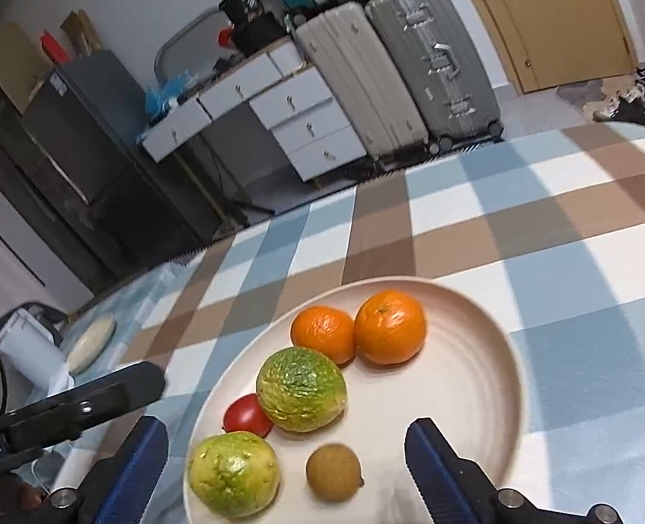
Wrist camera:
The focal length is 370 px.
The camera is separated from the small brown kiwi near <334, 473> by 15 cm.
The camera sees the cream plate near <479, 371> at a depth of 17 cm.
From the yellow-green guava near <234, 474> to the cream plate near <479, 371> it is 14 cm.
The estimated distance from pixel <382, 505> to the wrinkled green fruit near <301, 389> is 7 cm.
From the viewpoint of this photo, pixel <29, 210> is 212 cm away.
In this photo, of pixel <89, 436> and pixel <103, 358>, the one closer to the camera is pixel <89, 436>.
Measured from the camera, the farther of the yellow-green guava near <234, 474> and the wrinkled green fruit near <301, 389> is the wrinkled green fruit.
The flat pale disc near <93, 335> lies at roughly 81 cm from the camera.
